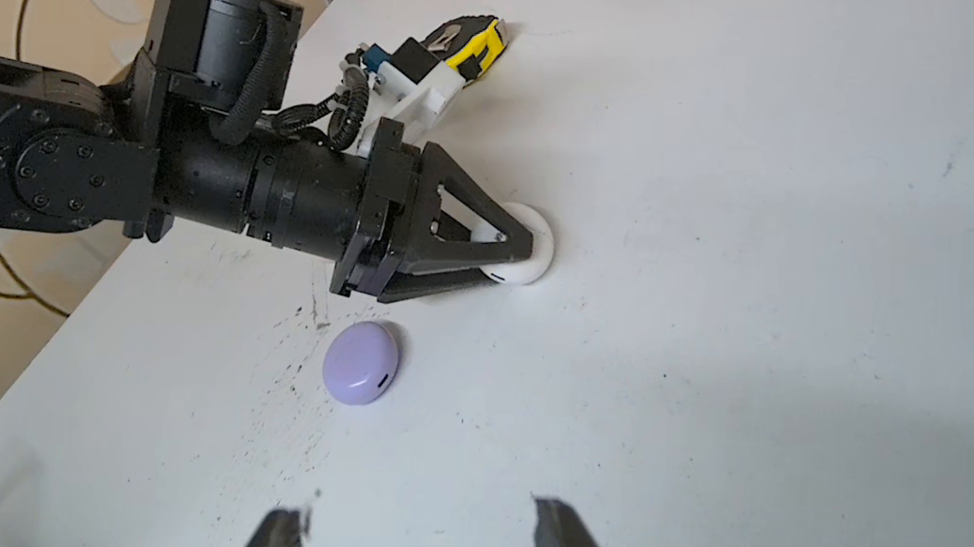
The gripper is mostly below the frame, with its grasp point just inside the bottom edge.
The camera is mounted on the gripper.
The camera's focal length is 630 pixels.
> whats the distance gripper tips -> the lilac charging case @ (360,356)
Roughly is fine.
Approximately 29 cm.
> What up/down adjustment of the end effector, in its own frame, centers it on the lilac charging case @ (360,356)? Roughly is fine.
17 cm down.
